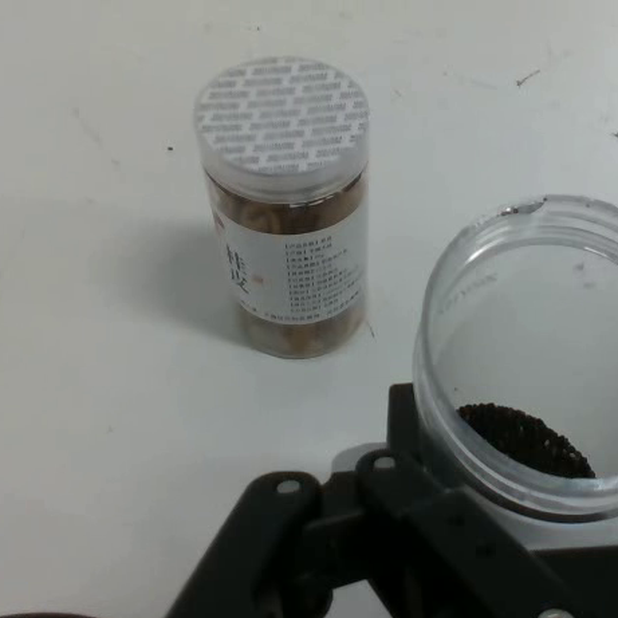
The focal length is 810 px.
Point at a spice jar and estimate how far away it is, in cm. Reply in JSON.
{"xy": [282, 124], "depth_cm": 29.2}
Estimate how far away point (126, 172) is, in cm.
43.5
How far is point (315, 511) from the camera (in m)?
0.138
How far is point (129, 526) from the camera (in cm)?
32.4
